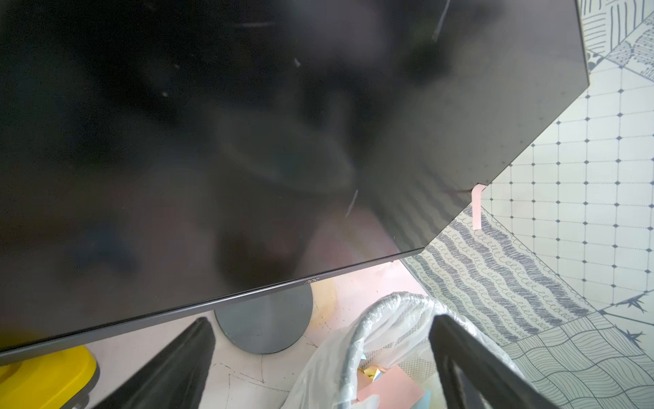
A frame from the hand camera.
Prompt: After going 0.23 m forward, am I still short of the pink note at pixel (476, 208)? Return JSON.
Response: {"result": true}

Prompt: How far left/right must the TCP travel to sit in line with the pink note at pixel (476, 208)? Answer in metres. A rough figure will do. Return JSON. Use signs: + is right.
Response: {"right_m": 0.27}

